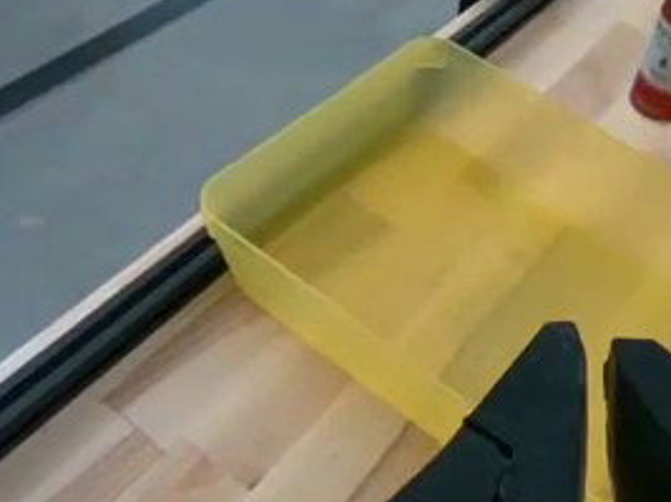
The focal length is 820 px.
The estimated depth of pixel 245,84 from the camera is 1839 millimetres.
Straight-line distance, pixel 418,1 to pixel 365,350: 1769 millimetres.
The 3D distance between pixel 616,309 and pixel 335,440 comes to 171 millimetres.
The scene depth at pixel 335,440 is 406 millimetres.
Between pixel 129,141 and pixel 217,309, the one lying at greater depth is pixel 129,141.
Between pixel 365,350 and pixel 418,1, the greater distance from the camera belongs to pixel 418,1.
The camera is separated from pixel 616,309 by 442 millimetres.
